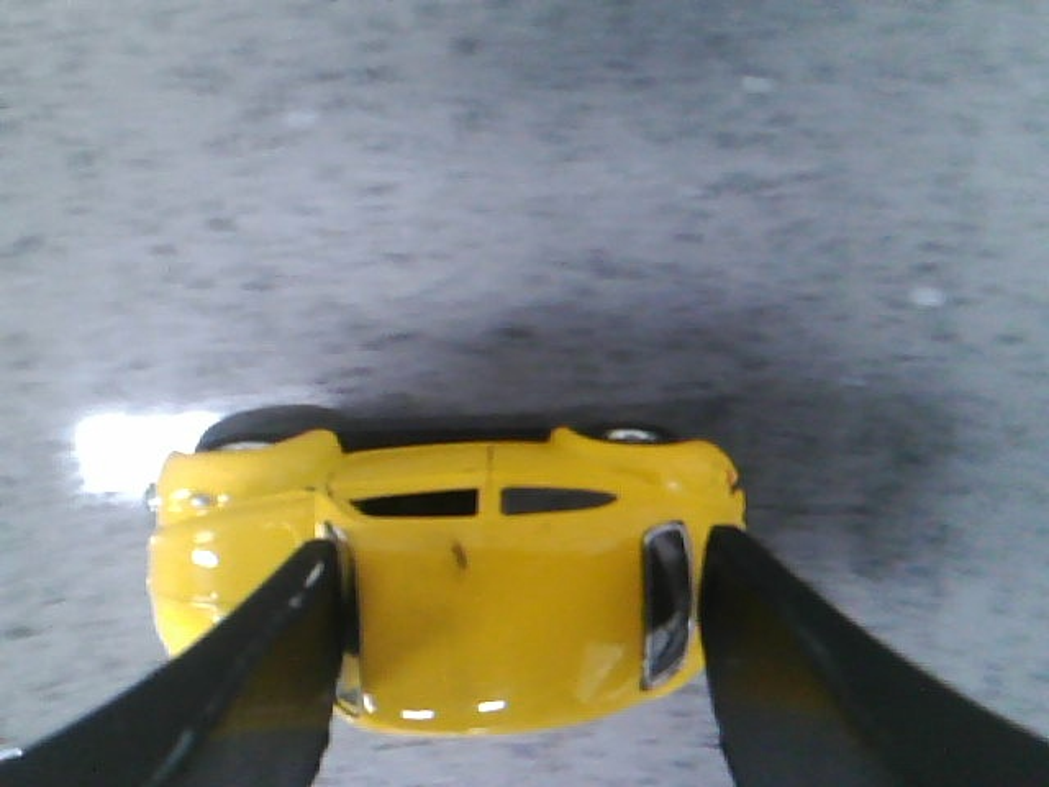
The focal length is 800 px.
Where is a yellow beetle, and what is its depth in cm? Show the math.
Pixel: (522, 566)
Edge pixels: (150, 555), (697, 591)
Apparent span = √((697 − 150)² + (591 − 555)²) = 548 px
Physical span ≈ 8.1 cm
Distance = focal length × physical span / apparent span = 800 × 8.1 / 548 = 11.8 cm
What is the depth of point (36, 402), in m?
0.144
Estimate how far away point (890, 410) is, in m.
0.152
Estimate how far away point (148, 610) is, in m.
0.151
